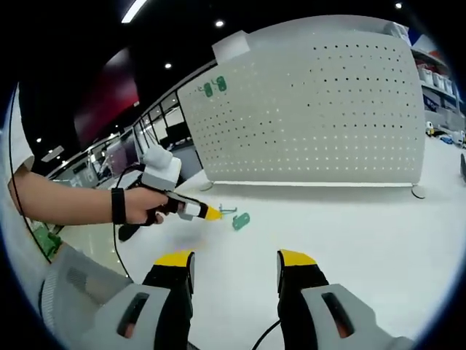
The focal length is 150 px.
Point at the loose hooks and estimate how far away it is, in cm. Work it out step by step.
Position in the image: (241, 220)
Edge pixels: (232, 225), (250, 216)
Apparent span = √((250 - 232)² + (225 - 216)²) = 20 px
Actual span ≈ 4.3 cm
Distance = focal length · actual span / apparent span = 150 · 4.3 / 20 = 32.2 cm
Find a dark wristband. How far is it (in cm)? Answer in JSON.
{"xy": [118, 206], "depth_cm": 18.7}
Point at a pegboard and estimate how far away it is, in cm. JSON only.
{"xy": [328, 117], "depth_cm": 27.1}
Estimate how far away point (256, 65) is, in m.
0.288
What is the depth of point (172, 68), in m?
3.030
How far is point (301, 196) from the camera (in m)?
0.351
